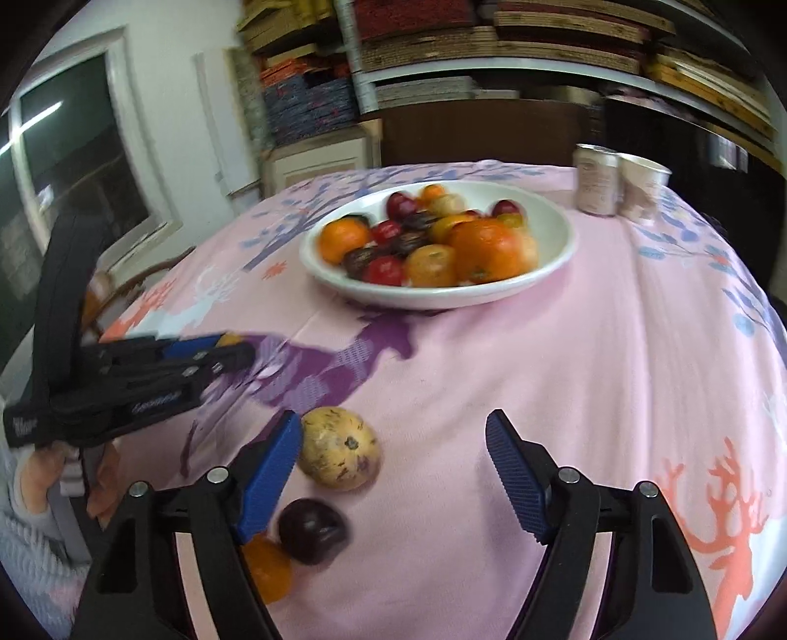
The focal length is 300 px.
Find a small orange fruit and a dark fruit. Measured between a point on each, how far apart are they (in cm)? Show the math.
Small orange fruit: pixel (345, 234), depth ≈ 25.3 cm
Dark fruit: pixel (313, 532), depth ≈ 10.3 cm
Difference in the image plane ≈ 17.0 cm
Depth difference = 25.3 - 10.3 = 15.0 cm
Distance = √(difference in the image plane² + depth difference²) = √(17.0² + 15.0²) = 22.7 cm
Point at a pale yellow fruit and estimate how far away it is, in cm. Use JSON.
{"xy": [340, 452], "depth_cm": 11.8}
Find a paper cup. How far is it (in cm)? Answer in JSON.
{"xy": [635, 185], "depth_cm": 25.2}
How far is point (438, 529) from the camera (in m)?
0.115
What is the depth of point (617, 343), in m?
0.164
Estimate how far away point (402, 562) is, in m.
0.105
